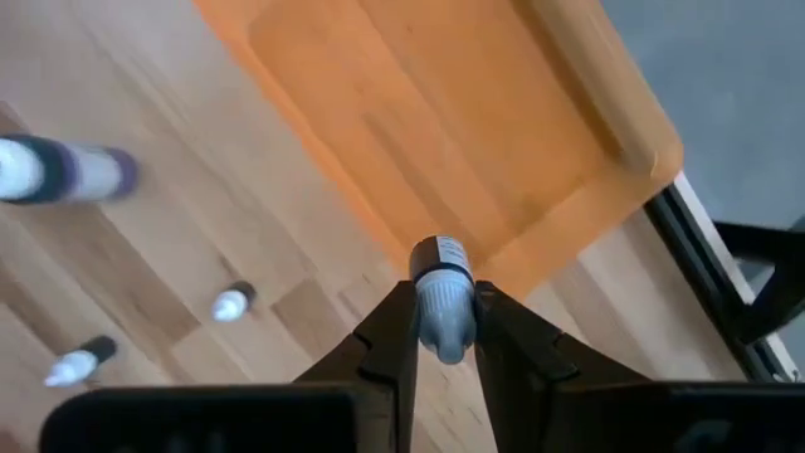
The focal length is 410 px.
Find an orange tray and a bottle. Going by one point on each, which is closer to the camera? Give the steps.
Orange tray: at (471, 108), depth: about 29.5 cm
Bottle: at (54, 171), depth: about 19.8 cm
Comparison: 19.8 < 29.5
Closer: bottle
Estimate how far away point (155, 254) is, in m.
0.278
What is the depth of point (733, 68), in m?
1.194
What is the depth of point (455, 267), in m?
0.109
